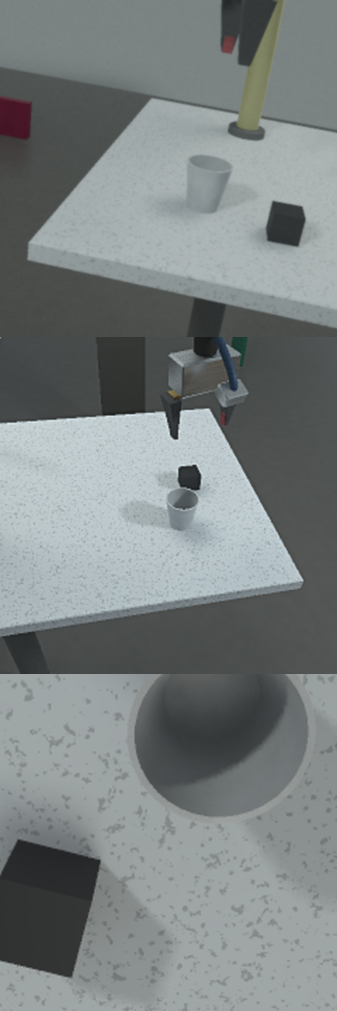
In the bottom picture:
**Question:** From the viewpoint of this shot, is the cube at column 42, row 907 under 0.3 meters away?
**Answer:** No

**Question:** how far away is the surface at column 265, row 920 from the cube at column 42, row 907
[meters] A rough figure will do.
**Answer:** Approx. 0.13 meters

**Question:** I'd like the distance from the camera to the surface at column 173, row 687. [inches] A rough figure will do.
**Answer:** Approx. 14 inches

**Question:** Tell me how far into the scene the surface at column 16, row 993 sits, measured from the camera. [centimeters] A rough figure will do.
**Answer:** Approx. 44 centimeters

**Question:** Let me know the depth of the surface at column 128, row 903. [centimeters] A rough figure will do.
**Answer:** Approx. 41 centimeters

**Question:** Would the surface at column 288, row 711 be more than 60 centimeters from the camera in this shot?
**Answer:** No

